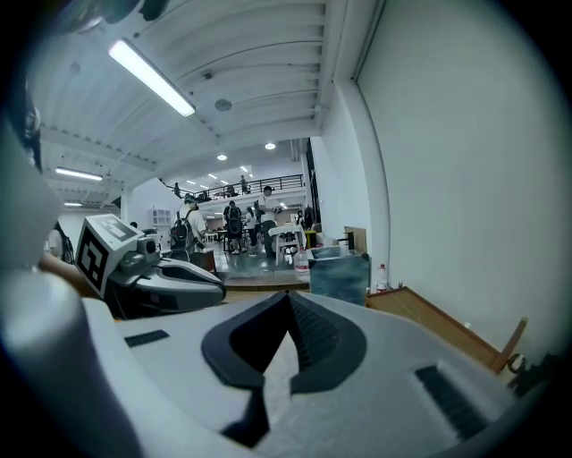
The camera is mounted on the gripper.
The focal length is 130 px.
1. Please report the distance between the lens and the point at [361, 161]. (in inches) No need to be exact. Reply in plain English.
Seen from the camera, the point at [361, 161] lies at a depth of 40 in.
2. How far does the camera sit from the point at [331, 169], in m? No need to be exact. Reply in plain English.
The point at [331, 169] is at a depth of 2.06 m.
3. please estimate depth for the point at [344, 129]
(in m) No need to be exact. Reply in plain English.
The camera is separated from the point at [344, 129] by 1.23 m.
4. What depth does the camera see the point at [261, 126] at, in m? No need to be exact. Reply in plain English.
Seen from the camera, the point at [261, 126] lies at a depth of 2.24 m.
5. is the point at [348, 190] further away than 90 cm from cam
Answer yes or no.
Yes.
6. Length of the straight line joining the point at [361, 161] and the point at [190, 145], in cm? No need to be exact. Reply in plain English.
The estimated distance from the point at [190, 145] to the point at [361, 161] is 320 cm.
